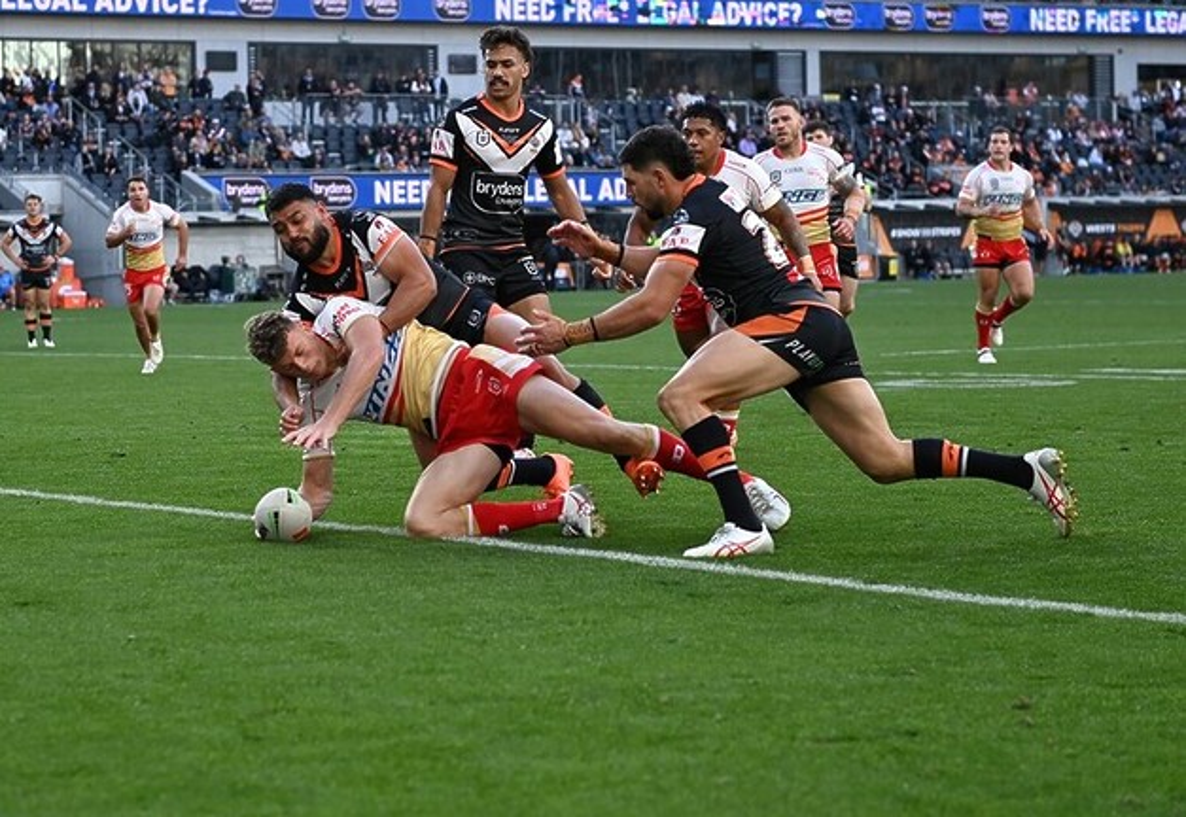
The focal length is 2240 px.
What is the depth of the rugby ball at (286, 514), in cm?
928.1
